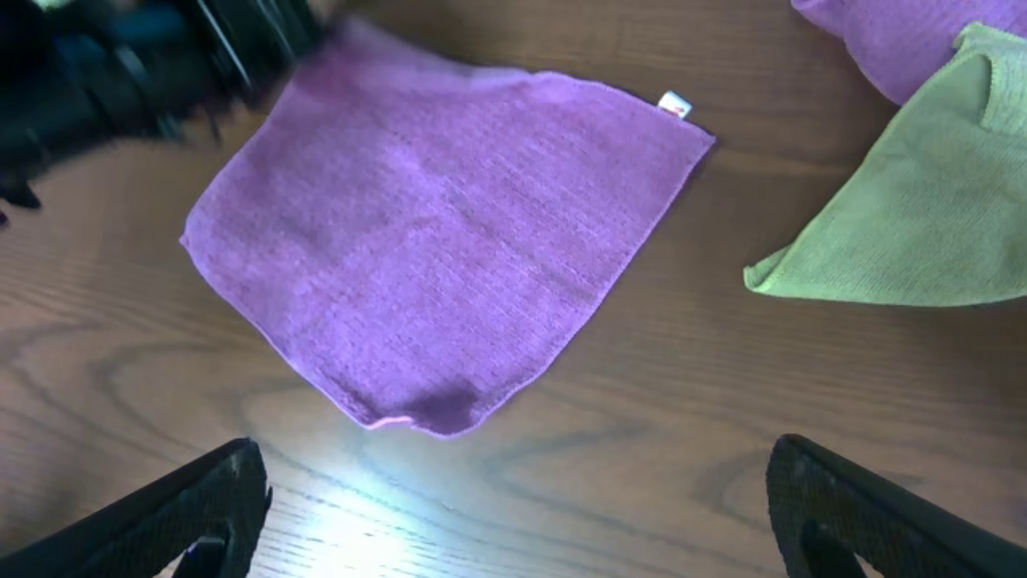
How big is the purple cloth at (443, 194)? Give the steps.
Real size ≈ 28.1 cm
Endpoints: (303, 376), (536, 75)
Apparent size = √((536 - 303)² + (376 - 75)²) = 381 px
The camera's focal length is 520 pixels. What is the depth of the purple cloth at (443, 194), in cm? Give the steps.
Distance = focal length · real size / apparent size = 520 · 28.1 / 381 = 38.4 cm
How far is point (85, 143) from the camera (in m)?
0.233
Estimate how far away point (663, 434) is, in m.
0.332
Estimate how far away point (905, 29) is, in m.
0.338
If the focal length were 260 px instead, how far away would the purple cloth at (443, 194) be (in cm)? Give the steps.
Distance = focal length · real size / apparent size = 260 · 28.1 / 381 = 19.2 cm
